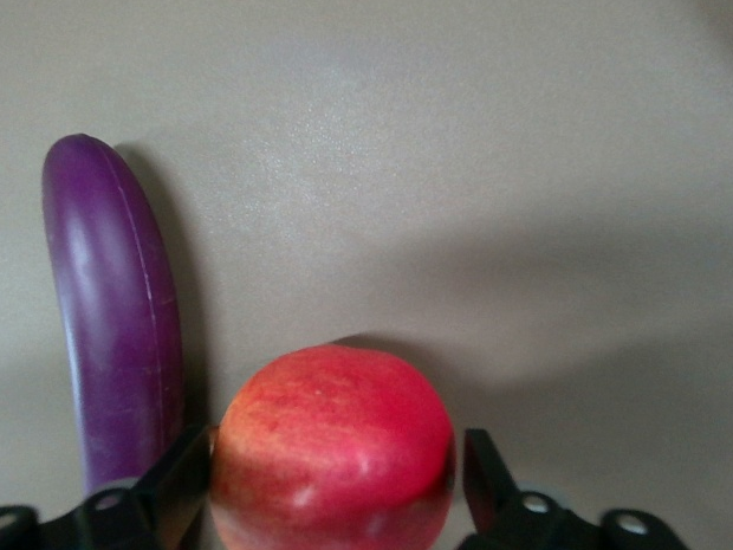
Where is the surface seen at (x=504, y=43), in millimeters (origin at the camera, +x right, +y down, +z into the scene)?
(50, -84, 163)

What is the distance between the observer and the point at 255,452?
0.431 feet

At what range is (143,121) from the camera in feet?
0.635

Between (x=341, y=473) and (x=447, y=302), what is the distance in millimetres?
80

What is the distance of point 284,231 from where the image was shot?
0.188 m

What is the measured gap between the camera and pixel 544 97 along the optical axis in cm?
16.3

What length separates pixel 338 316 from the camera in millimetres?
189

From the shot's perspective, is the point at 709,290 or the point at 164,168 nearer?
the point at 709,290

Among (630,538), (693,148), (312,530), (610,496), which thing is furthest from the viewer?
(610,496)

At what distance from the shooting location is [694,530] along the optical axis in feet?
0.564

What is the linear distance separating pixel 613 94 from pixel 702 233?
0.193ft

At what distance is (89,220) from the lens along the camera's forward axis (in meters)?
0.161

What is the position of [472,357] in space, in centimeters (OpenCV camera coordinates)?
(4.2, 3.3, 18.0)

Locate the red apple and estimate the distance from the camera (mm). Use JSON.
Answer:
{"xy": [332, 444], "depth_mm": 128}

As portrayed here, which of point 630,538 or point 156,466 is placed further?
point 156,466

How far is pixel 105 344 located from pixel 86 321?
0.035 ft

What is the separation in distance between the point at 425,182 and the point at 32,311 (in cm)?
19.3

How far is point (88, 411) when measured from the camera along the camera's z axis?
0.549ft
